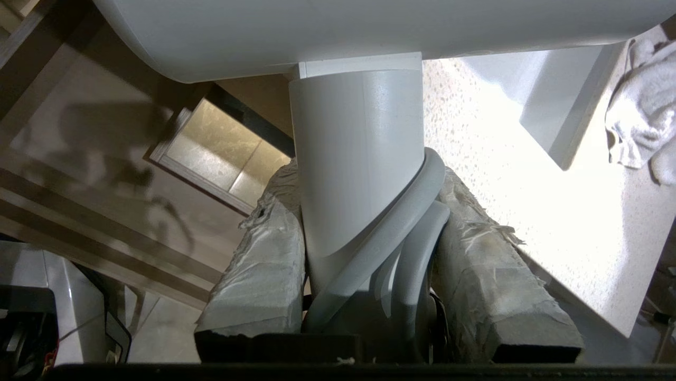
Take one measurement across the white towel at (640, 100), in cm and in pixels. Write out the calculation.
Physical span ≈ 17.8 cm
Edge pixels: (640, 41), (640, 166)
Apparent span = 166 - 41 = 125 px
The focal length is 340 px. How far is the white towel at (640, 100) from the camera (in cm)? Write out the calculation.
Depth = focal length · physical span / apparent span = 340 · 17.8 / 125 = 48.4 cm
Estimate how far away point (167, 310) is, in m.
0.955
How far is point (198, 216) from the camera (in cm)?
74.7
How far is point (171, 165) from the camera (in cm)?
62.9
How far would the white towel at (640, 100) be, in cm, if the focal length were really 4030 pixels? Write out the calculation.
Depth = focal length · physical span / apparent span = 4030 · 17.8 / 125 = 573.9 cm
